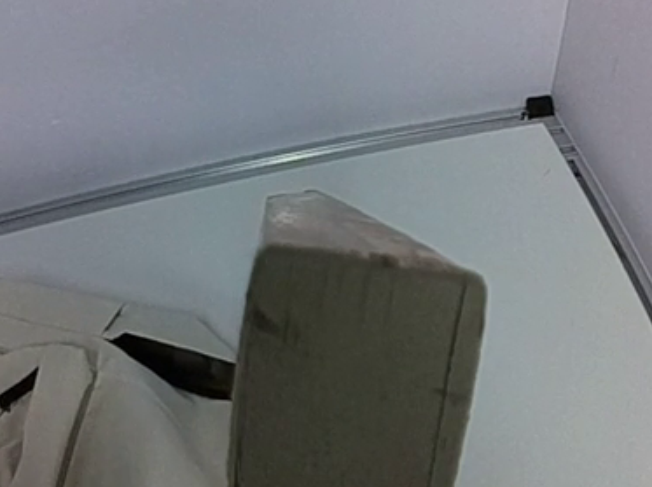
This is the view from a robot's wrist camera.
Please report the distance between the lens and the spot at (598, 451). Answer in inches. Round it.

About 16in

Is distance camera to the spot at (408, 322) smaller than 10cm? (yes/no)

Yes

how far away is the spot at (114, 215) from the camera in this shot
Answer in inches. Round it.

About 24in

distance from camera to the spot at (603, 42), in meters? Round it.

About 0.50m

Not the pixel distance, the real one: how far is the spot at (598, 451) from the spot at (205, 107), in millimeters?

About 477mm

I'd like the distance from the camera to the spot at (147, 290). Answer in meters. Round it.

About 0.54m

